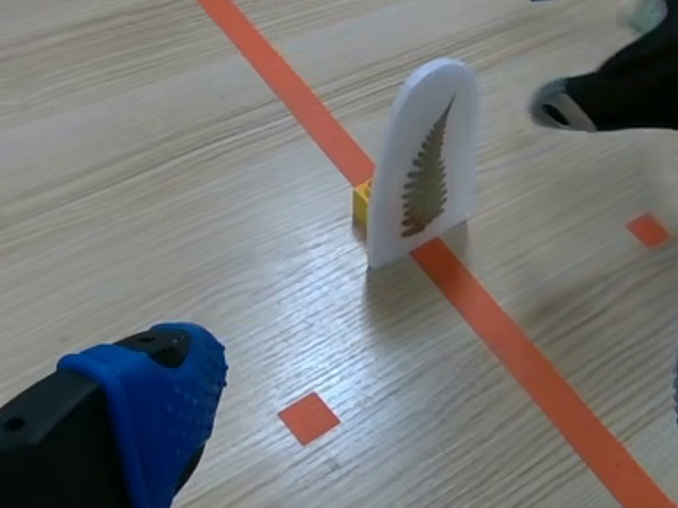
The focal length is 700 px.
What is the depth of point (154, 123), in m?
0.40
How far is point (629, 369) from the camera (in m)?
0.33
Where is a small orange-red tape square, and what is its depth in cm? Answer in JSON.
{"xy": [308, 416], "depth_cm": 30.8}
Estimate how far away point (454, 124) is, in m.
0.30
